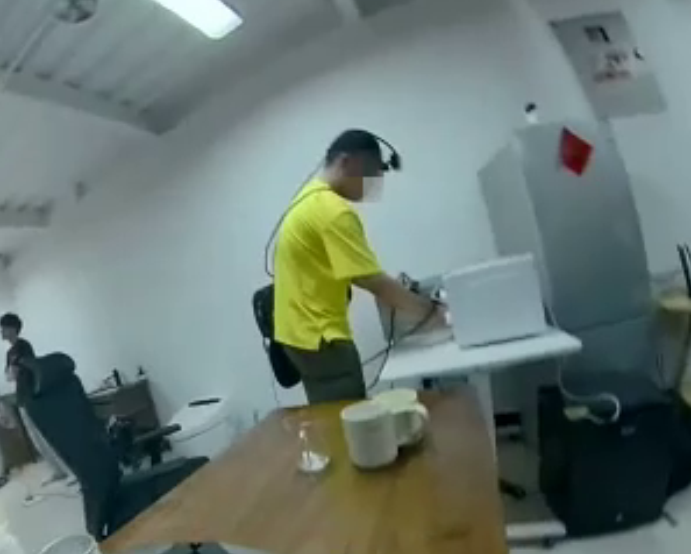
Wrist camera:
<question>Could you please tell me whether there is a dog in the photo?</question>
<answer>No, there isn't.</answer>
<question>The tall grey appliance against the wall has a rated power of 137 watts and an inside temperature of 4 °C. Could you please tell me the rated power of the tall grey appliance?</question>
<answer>137 watts</answer>
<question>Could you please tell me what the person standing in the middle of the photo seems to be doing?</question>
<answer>The person seems to be working with their hands on something at a white table.</answer>
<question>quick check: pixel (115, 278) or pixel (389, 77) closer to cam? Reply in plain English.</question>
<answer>Pixel (389, 77) is closer to the camera.</answer>
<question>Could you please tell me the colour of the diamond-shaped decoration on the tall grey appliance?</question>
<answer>The diamond-shaped decoration is red.</answer>
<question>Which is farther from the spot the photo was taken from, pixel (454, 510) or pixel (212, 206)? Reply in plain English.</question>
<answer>The farther one is pixel (212, 206).</answer>
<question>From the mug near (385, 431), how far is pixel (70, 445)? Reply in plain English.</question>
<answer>roughly 1.12 m</answer>
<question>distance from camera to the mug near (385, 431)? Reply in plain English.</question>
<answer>About 0.57 m from the camera.</answer>
